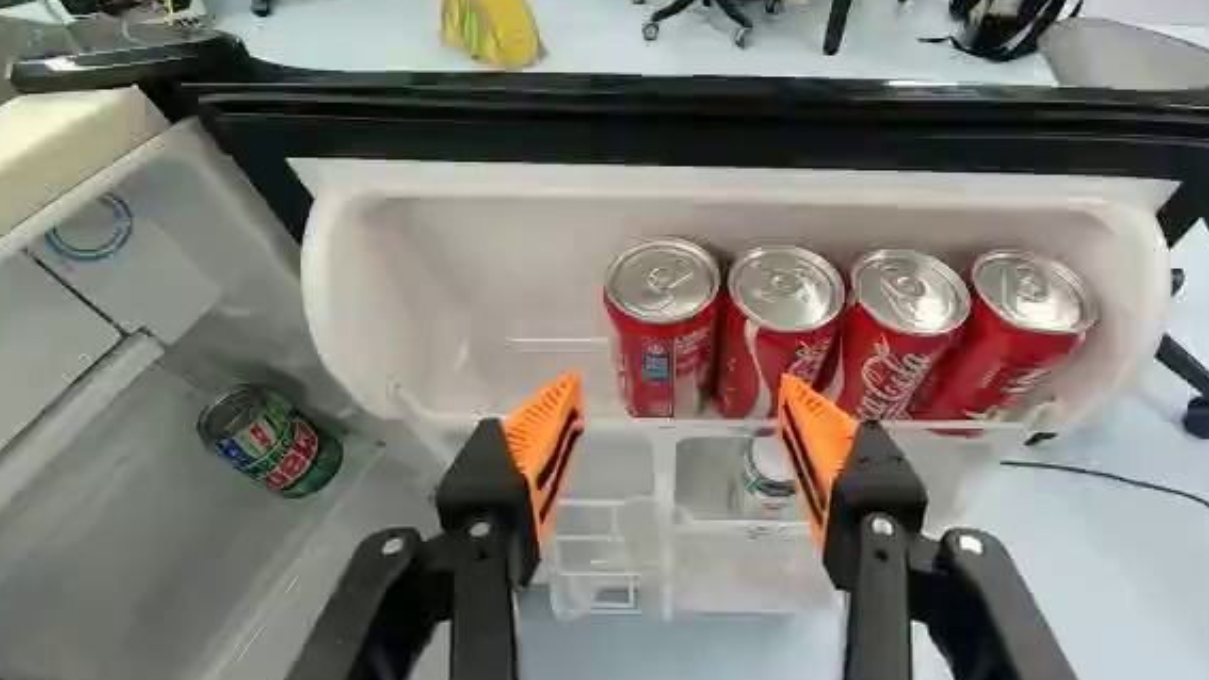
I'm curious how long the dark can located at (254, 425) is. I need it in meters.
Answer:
~0.120 m.
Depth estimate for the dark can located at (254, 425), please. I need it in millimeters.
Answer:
~414 mm.
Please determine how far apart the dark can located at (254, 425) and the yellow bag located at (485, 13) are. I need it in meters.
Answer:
~1.836 m.
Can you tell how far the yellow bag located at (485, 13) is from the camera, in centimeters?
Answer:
~180.8 cm.
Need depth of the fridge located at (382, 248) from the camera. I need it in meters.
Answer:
~0.245 m.
